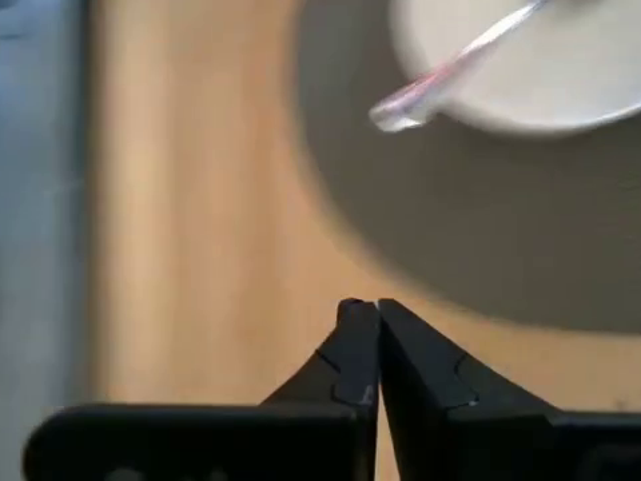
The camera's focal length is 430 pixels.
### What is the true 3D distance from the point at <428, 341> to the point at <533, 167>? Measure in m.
0.21 meters.

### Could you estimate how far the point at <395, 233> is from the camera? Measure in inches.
12 inches.

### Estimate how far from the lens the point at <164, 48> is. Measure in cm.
42 centimeters.

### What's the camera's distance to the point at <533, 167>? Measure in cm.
25 centimeters.

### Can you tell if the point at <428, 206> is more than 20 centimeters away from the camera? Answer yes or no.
Yes.

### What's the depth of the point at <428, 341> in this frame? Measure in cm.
8 centimeters.

